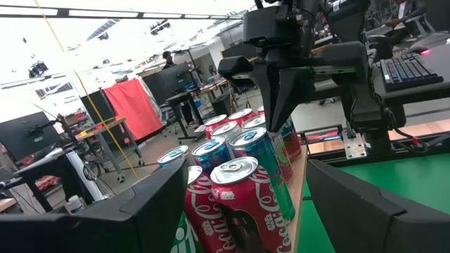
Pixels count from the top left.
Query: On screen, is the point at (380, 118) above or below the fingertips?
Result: above
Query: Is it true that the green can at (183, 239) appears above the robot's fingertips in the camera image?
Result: no
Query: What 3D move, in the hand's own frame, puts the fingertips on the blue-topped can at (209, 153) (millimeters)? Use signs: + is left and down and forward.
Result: [34, 80, 179]
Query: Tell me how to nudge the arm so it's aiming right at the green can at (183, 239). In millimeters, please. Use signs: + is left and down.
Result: [51, 116]
